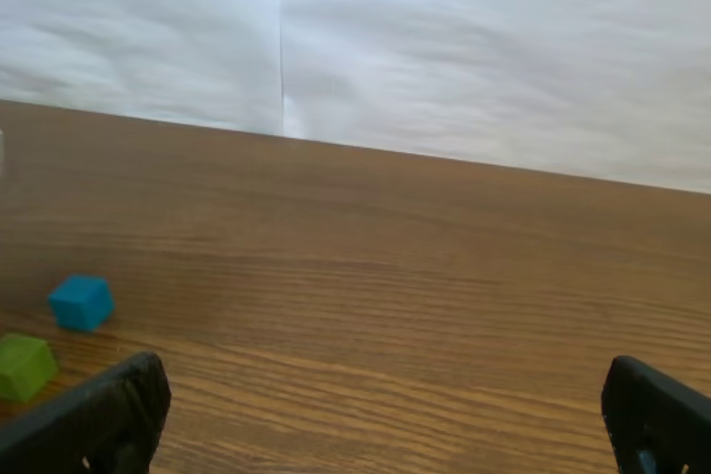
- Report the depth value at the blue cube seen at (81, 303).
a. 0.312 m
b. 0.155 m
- a
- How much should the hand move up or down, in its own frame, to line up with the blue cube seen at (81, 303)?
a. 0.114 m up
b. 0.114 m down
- b
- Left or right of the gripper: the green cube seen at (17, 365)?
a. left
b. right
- a
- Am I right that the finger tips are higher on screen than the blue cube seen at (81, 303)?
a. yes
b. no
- b
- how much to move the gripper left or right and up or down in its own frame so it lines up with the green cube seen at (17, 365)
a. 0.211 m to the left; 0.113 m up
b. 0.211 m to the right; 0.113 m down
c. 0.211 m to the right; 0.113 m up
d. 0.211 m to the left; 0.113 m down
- d
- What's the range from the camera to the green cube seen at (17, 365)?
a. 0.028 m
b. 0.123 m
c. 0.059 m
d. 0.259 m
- d
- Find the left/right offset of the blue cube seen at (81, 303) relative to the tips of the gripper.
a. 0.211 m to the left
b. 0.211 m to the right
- a
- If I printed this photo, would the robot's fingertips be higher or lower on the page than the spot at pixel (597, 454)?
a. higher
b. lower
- a
